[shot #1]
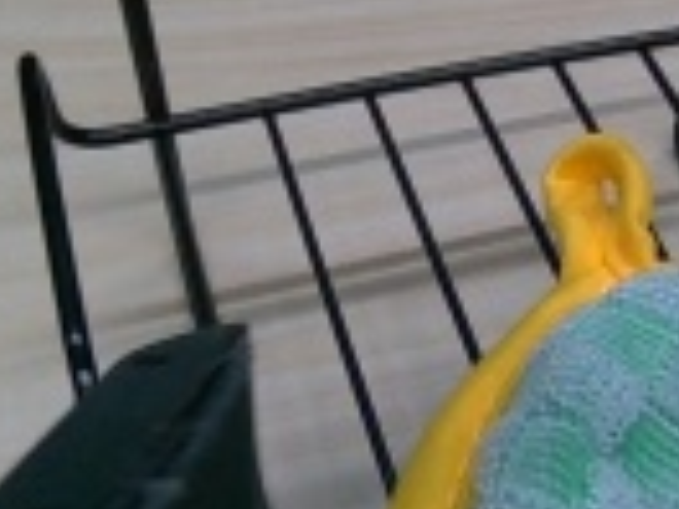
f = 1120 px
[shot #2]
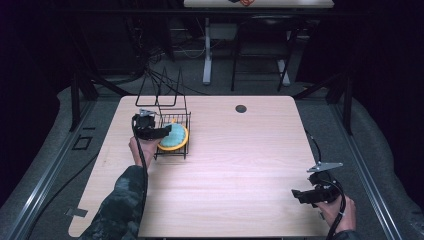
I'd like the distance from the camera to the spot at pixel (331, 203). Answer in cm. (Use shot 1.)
Roughly 22.8 centimetres.
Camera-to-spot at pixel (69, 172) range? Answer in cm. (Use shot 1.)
Roughly 23.4 centimetres.
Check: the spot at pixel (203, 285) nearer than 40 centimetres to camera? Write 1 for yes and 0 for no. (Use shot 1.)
1
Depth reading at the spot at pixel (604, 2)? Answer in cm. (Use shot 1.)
Roughly 26.6 centimetres.
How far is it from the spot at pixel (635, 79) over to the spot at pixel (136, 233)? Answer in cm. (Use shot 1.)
Roughly 11.2 centimetres.
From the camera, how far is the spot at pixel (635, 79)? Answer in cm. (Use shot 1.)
Roughly 24.6 centimetres.
